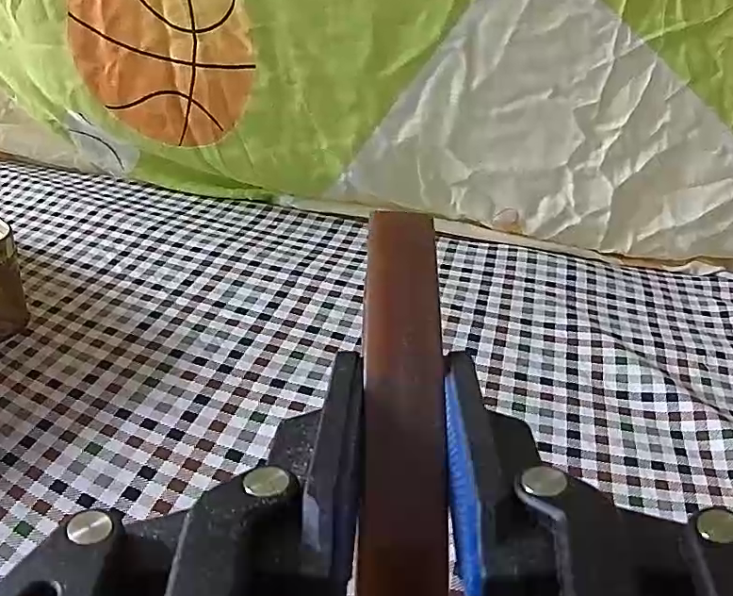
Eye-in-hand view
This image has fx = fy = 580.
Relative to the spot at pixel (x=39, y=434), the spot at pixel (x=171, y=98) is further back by 15.6 centimetres.
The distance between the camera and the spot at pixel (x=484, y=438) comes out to 9.2 centimetres.
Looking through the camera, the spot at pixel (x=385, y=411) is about 10.8 centimetres away.
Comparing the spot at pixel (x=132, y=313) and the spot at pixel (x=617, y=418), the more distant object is the spot at pixel (x=132, y=313).
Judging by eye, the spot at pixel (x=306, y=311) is 32.1 centimetres from the camera.
